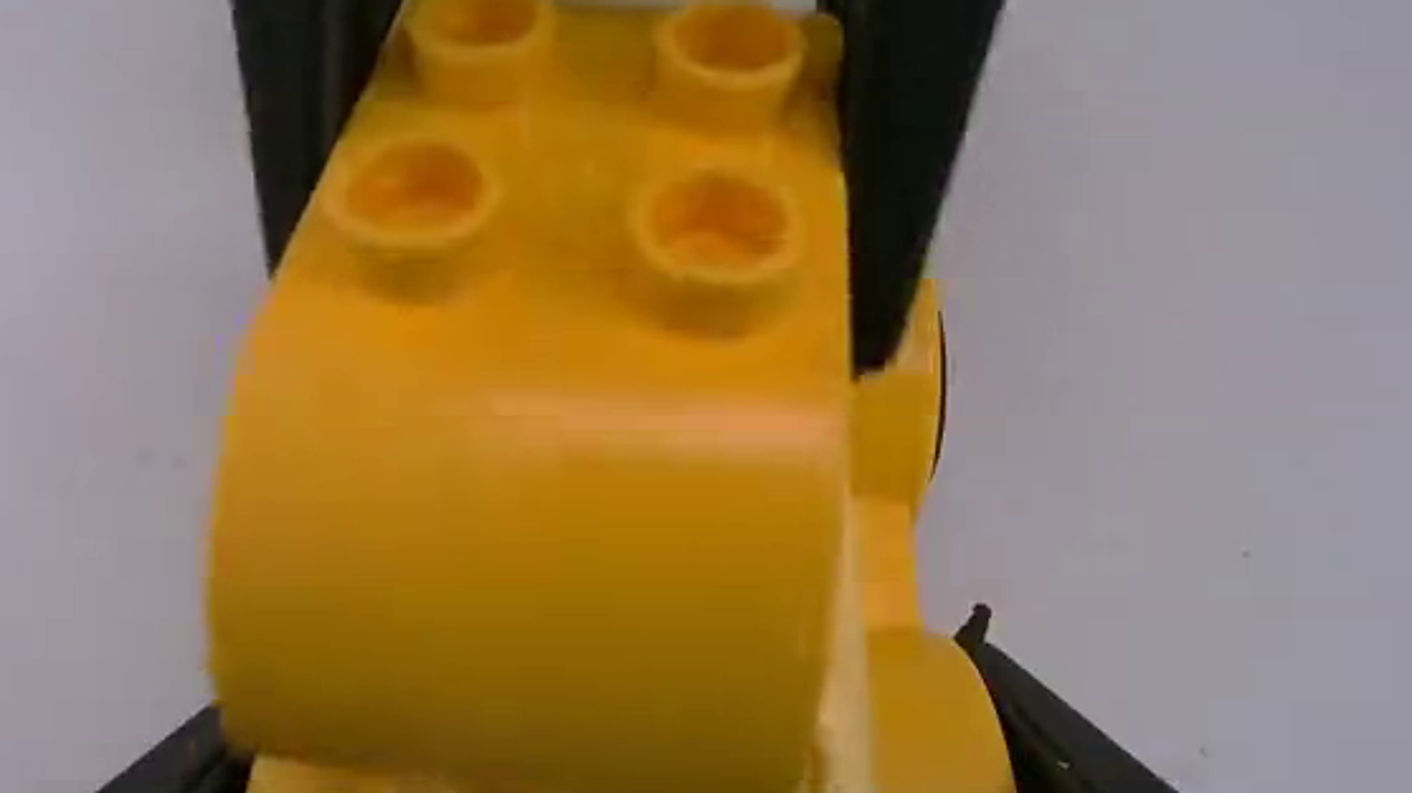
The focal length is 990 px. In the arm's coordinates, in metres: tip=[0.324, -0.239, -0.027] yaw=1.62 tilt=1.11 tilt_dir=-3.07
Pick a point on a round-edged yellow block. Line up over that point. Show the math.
Round-edged yellow block: at (528, 566)
Spot straight below the gripper: (627, 702)
Gap right in the picture ≈ -0.002 m
Gap up in the picture ≈ -0.008 m (measured in the arm's xy plane; from this camera angle, the point appears above the landing spot)
Picture right, in the arm's axes = (cos(yaw), sin(yaw)) = (cos(1.62), sin(1.62)) = (-0.049, 0.999)
Picture up, in the arm's axes = (-sin(yaw), cos(yaw)) = (-0.999, -0.049)
Move = gap right × picture right + gap up × picture up = -0.002 × (-0.049, 0.999) + (-0.008) × (-0.999, -0.049) = (0.008, -0.002) m
Target = tip + move = (0.324, -0.239) + (0.008, -0.002) = (0.332, -0.241) m
Length of the move = √(0.008² + (-0.002)²) = 0.008 m
Lined up to begin with (within 0.02 m)? 0.008 < 0.02, so yes
